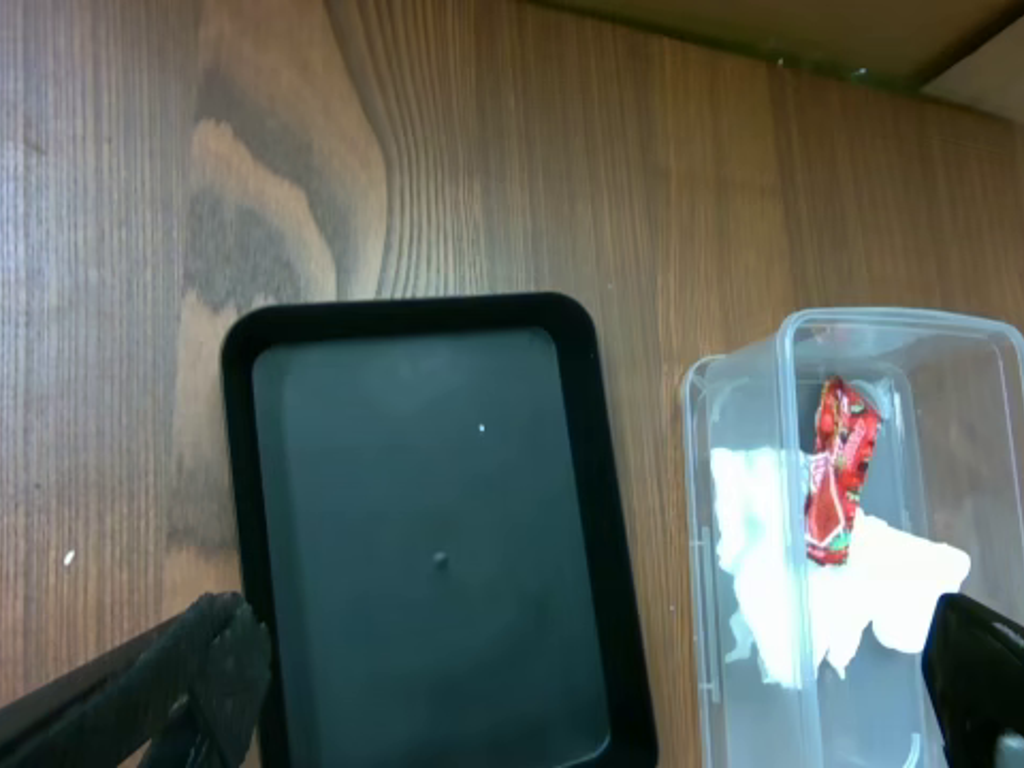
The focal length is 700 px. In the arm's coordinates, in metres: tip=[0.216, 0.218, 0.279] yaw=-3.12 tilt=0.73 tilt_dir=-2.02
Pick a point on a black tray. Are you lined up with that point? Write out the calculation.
Black tray: at (436, 547)
Spot straight below the gripper: (380, 542)
Error right in the image ≈ 0.029 m
Error up in the image ≈ -0.003 m
Image right, in the arm's axes = (cos(yaw), sin(yaw)) = (cos(-3.12), sin(-3.12)) = (-1.000, -0.022)
Image up, in the arm's axes = (-sin(yaw), cos(yaw)) = (0.022, -1.000)
Move = error right · image right + error up · image up = 0.029 · (-1.000, -0.022) + (-0.003) · (0.022, -1.000) = (-0.029, 0.002) m
Target = tip + move = (0.216, 0.218) + (-0.029, 0.002) = (0.187, 0.220) m
Length of the move = √((-0.029)² + 0.002²) = 0.029 m
Lined up (within 0.02 m)? 0.029 ≥ 0.02, so no
